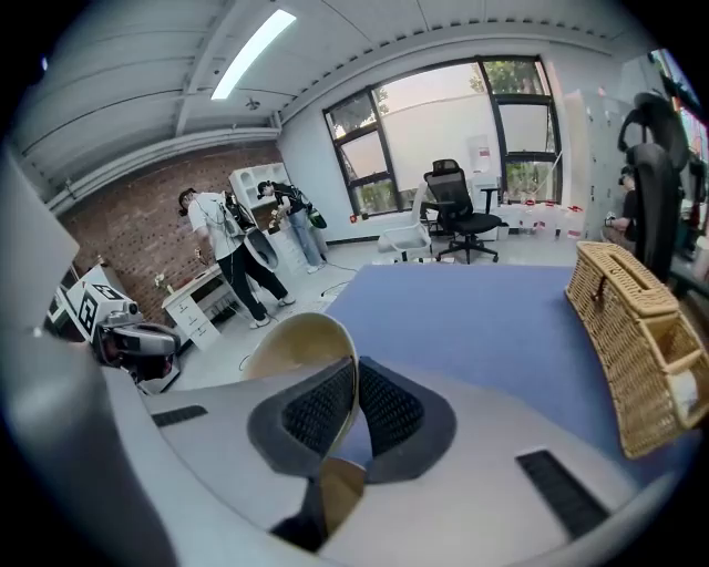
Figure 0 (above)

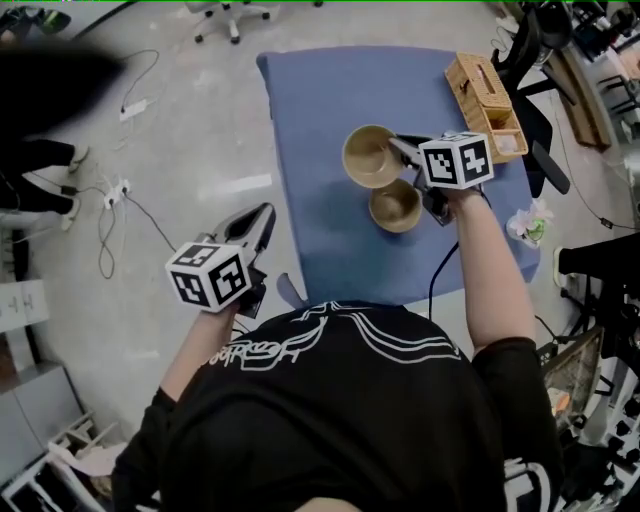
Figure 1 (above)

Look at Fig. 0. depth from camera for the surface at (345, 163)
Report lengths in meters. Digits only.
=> 2.8
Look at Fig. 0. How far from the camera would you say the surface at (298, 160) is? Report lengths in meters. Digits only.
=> 3.0
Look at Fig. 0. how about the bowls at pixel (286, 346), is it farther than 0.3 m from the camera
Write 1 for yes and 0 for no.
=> 0
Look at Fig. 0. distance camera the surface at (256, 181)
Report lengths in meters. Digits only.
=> 2.4
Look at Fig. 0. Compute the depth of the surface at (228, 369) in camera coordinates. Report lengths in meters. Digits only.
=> 1.3
